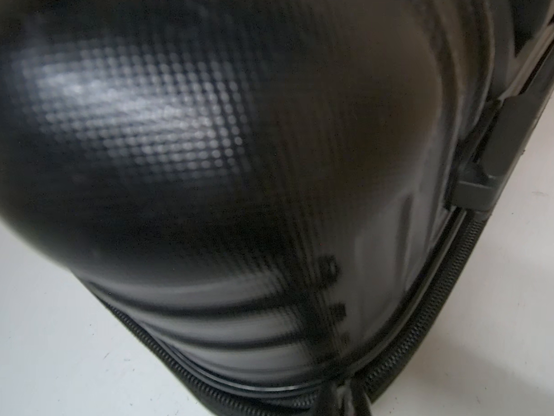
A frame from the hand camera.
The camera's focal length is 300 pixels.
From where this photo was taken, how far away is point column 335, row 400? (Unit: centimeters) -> approximately 7.9 cm
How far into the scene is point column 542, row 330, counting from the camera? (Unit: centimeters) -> approximately 17.8 cm
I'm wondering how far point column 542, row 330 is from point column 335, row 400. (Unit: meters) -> approximately 0.198 m
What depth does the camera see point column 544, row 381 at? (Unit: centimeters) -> approximately 16.0 cm
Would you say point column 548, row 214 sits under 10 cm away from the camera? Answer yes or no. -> no
